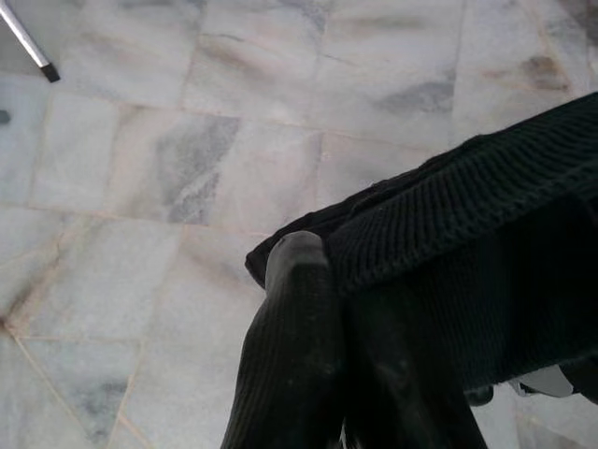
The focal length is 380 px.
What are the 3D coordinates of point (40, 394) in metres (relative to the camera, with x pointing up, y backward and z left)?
(-0.289, -0.636, 0.448)

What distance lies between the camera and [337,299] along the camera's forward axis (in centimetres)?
6.3

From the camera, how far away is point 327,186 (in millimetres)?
767

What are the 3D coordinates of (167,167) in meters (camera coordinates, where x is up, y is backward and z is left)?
(0.112, -0.747, 0.271)

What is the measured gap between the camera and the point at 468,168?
2.76 inches

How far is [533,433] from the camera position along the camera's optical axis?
656 mm

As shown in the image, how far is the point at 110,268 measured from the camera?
27.23 inches

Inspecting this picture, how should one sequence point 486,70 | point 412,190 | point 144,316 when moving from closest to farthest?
point 412,190 < point 144,316 < point 486,70

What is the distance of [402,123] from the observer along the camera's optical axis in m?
0.83

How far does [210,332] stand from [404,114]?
23.87 inches

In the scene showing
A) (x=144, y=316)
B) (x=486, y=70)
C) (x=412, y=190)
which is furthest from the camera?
(x=486, y=70)

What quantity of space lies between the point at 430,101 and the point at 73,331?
85.7cm

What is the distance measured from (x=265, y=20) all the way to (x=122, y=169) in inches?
18.26

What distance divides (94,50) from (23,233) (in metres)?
0.42

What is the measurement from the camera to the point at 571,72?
35.44 inches

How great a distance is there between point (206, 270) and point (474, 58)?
2.541 feet

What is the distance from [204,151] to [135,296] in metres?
0.31

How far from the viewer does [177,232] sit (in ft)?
2.35

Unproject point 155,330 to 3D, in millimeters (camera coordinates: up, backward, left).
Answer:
(-190, -672, 266)

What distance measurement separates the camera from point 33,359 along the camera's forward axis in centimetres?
64.6

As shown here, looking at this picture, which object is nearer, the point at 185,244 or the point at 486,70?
the point at 185,244

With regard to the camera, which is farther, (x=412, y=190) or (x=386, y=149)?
(x=386, y=149)
